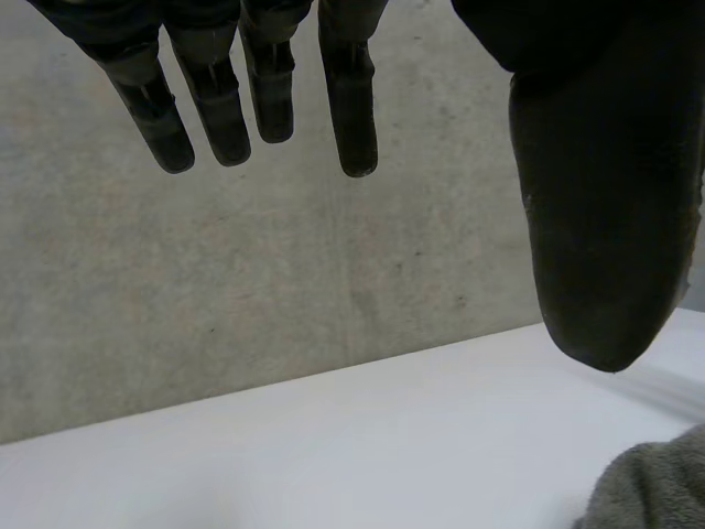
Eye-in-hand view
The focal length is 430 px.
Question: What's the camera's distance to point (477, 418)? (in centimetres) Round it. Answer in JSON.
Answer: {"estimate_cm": 50}

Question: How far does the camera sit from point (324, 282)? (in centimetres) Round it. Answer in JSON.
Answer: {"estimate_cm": 68}

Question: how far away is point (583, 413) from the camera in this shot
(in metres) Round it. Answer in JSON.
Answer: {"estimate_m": 0.49}

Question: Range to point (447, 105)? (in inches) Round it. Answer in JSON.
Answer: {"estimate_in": 28}

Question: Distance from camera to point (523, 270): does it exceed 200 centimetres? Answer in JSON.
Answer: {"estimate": false}

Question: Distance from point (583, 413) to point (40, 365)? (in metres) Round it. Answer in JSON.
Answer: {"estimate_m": 0.68}

